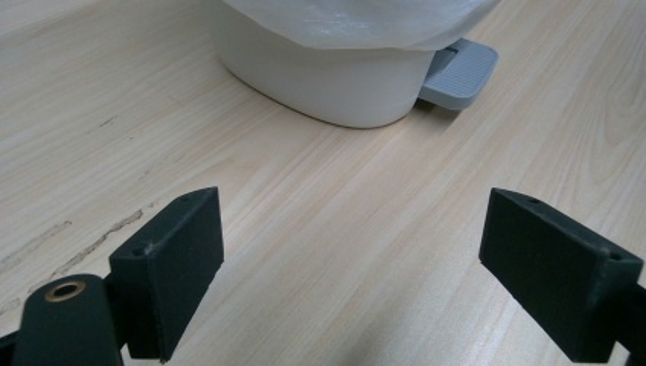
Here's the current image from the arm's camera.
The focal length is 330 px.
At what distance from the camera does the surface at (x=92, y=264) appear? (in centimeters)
around 16 cm
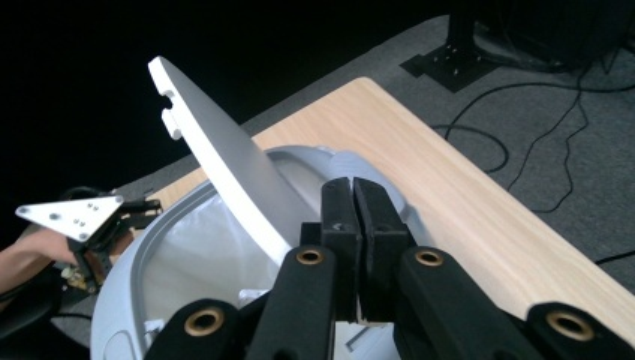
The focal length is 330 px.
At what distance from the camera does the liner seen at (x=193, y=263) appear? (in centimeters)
around 27 cm
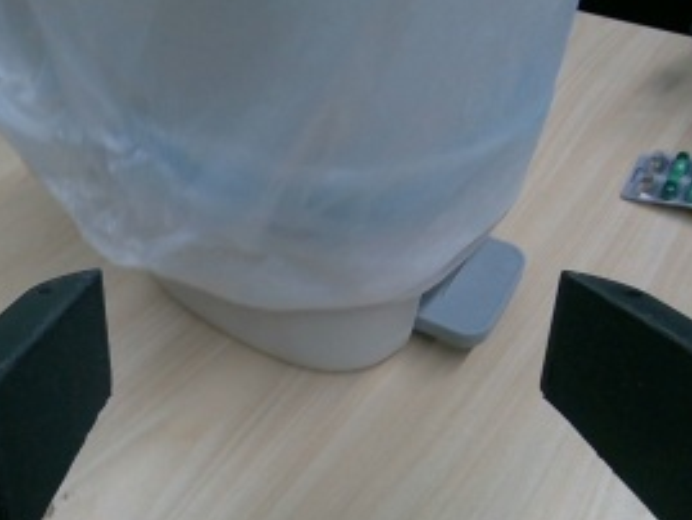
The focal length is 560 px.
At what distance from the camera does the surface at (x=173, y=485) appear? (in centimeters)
around 24 cm
